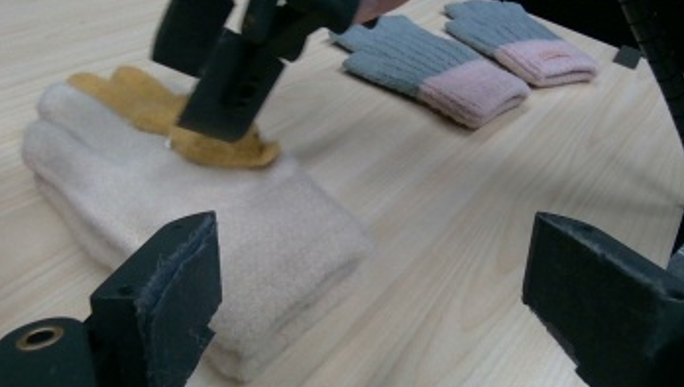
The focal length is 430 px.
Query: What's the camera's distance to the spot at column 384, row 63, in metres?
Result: approx. 0.33 m
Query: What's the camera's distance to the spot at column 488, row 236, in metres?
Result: approx. 0.23 m
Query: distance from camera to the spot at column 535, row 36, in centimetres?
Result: approx. 40 cm
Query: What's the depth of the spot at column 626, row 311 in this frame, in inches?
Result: approx. 3 in
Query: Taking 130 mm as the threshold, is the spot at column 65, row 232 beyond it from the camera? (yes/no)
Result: yes
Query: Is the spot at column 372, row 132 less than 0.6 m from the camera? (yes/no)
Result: yes
